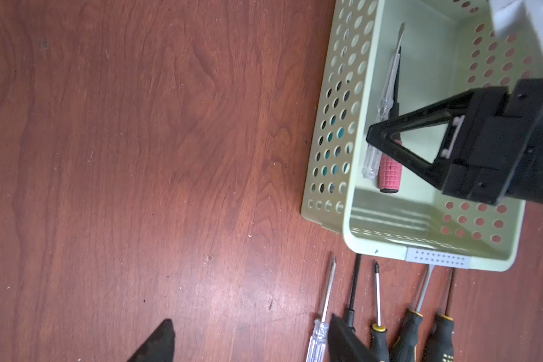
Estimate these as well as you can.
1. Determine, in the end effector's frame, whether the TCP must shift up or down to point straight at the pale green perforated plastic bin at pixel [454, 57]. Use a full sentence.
In gripper coordinates, the vertical direction toward the pale green perforated plastic bin at pixel [454, 57] is up.
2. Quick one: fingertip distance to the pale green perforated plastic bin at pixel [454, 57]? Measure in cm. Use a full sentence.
The pale green perforated plastic bin at pixel [454, 57] sits 39 cm from the gripper's fingertips.
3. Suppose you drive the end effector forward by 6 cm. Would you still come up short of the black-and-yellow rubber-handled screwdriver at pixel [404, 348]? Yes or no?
Yes.
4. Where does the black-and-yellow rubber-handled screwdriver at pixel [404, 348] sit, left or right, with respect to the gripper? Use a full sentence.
With respect to the fingers, the black-and-yellow rubber-handled screwdriver at pixel [404, 348] is located on the right.
